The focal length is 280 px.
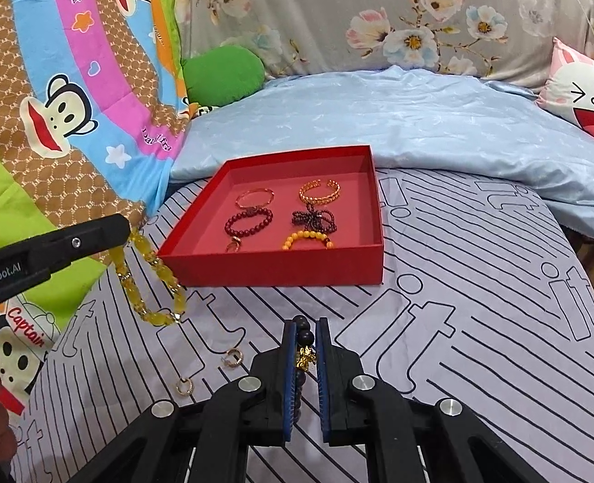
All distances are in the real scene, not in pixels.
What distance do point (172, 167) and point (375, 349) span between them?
0.522 meters

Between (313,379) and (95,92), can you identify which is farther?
(95,92)

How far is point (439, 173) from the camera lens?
39.6cm

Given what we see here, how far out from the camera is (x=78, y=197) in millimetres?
406

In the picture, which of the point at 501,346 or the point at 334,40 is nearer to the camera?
the point at 501,346

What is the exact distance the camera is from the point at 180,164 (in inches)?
21.18

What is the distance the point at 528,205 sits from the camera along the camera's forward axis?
0.311 meters

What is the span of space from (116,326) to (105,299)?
6.5cm

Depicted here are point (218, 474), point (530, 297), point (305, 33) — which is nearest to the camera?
point (218, 474)

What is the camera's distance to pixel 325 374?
8.2 centimetres

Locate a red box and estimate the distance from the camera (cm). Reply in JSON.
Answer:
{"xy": [268, 268], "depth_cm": 26.5}

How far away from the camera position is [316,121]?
0.580 metres

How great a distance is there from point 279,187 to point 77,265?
1.226 feet

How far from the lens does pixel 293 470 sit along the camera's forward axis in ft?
0.488

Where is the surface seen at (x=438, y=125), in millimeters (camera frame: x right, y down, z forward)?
(283, -241, 489)

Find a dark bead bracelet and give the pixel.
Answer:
[306,340]

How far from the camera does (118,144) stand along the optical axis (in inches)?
19.56

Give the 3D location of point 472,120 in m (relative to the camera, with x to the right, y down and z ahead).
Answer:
(0.388, -0.278, 0.501)

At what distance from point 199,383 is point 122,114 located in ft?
2.089
